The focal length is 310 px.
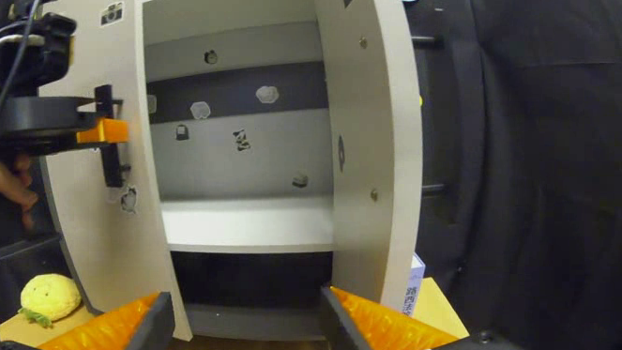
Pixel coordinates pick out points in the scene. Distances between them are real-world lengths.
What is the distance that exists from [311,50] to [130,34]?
364 mm

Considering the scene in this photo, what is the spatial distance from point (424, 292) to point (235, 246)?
1.662ft

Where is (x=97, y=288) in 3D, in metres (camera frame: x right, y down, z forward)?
(-0.359, 0.239, 0.396)

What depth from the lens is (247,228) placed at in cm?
45.8

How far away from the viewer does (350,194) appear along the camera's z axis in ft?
0.820

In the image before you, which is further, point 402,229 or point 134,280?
point 134,280

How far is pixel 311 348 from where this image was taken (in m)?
0.512

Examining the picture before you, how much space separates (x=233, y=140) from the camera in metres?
0.579

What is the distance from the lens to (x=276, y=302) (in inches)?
20.69

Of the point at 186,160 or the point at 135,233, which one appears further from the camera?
the point at 186,160

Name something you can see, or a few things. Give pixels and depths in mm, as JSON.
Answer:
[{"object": "shoe cabinet", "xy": [240, 98], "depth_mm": 558}, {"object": "yellow plush toy", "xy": [50, 296], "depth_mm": 487}]

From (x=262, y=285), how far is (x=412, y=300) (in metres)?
0.298

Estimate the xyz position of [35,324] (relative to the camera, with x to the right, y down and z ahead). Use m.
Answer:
(-0.667, 0.470, 0.433)

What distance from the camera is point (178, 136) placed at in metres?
0.578

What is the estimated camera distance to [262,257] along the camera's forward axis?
26.10 inches

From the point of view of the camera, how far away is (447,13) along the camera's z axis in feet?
2.336

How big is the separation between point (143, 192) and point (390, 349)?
12.35 inches

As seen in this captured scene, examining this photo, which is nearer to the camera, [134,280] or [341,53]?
[341,53]
